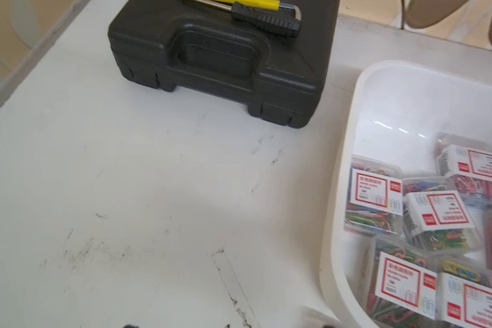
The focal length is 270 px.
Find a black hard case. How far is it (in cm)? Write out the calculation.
Pixel: (178, 42)
Edge pixels: (122, 8), (329, 58)
Apparent span = √((329 − 122)² + (58 − 8)²) = 213 px
Real span ≈ 22.4 cm
Distance = focal length × real span / apparent span = 270 × 22.4 / 213 = 28.4 cm
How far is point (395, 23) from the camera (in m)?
0.426
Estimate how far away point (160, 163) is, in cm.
28.5
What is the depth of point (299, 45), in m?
0.277
